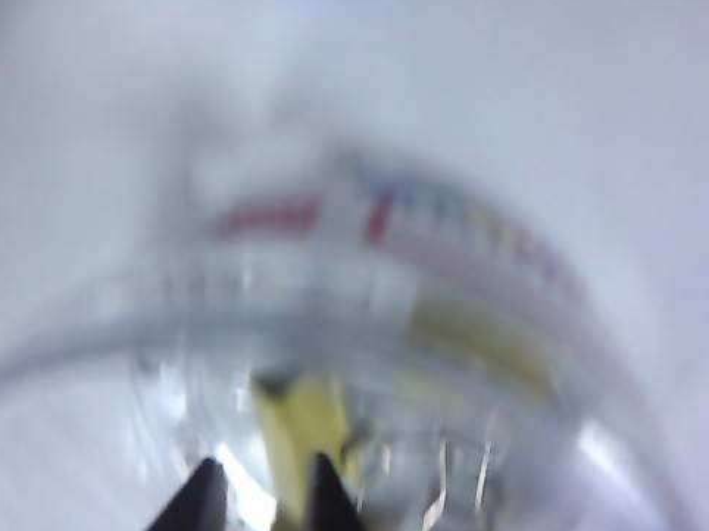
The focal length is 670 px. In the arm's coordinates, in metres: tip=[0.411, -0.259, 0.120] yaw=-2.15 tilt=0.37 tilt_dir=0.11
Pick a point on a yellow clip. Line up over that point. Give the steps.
Yellow clip: at (293, 421)
Going straight down, the gripper lands at: (328, 370)
Gap right in the picture ≈ -0.007 m
Gap up in the picture ≈ -0.012 m
Picture right, in the arm's axes = (cos(yaw), sin(yaw)) = (cos(-2.15), sin(-2.15)) = (-0.547, -0.837)
Picture up, in the arm's axes = (-sin(yaw), cos(yaw)) = (0.837, -0.547)
Move = gap right × picture right + gap up × picture up = -0.007 × (-0.547, -0.837) + (-0.012) × (0.837, -0.547) = (-0.006, 0.012) m
New position = tip + move = (0.411, -0.259) + (-0.006, 0.012) = (0.405, -0.247) m
Length of the move = √((-0.006)² + 0.012²) = 0.013 m
Lined up already (within 0.02 m)? 0.013 < 0.02, so yes
